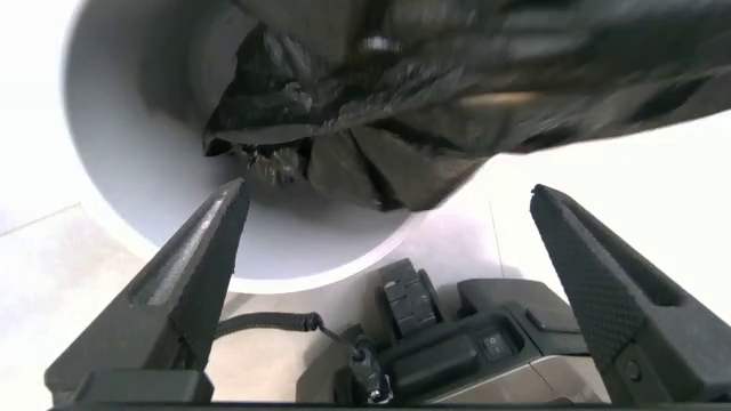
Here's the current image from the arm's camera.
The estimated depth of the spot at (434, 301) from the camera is 53 cm.
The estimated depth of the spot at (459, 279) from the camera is 65 cm.
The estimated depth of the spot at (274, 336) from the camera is 65 cm.
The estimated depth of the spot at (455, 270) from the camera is 64 cm.
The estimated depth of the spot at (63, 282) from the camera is 50 cm.
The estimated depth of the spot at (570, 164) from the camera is 62 cm.
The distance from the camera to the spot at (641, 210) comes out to 68 cm.
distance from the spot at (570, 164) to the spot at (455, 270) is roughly 26 cm
